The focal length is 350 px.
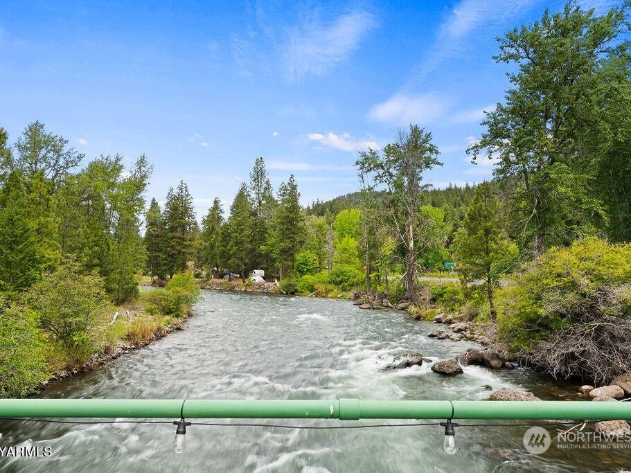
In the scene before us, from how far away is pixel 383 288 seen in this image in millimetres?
34598

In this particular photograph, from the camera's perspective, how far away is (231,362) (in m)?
13.4

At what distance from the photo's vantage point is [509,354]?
13.1 m

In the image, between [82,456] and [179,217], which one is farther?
[179,217]

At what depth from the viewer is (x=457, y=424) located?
1.94 metres

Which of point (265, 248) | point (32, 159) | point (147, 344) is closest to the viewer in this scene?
point (147, 344)

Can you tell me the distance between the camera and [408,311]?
27.7 m

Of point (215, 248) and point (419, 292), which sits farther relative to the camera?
point (215, 248)

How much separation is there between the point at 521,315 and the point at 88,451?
12313 millimetres

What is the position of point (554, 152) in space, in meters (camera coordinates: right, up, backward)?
(11.59, 4.10, -17.50)

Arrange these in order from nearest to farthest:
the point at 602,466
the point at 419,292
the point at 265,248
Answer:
the point at 602,466, the point at 419,292, the point at 265,248

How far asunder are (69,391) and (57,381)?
103 cm

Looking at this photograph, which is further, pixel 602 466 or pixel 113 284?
pixel 113 284

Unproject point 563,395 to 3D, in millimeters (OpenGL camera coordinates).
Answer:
(6745, -4343, -9817)

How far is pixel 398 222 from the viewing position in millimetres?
33418

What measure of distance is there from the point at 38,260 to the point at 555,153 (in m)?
26.1

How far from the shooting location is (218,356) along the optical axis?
47.2ft

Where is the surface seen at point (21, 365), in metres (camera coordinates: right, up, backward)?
(-6.87, -3.02, -8.03)

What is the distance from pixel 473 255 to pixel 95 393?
1872 cm

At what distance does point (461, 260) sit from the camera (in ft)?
68.4

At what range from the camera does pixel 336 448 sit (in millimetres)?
7278

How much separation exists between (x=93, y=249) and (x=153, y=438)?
19376 millimetres

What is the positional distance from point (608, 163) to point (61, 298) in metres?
27.9
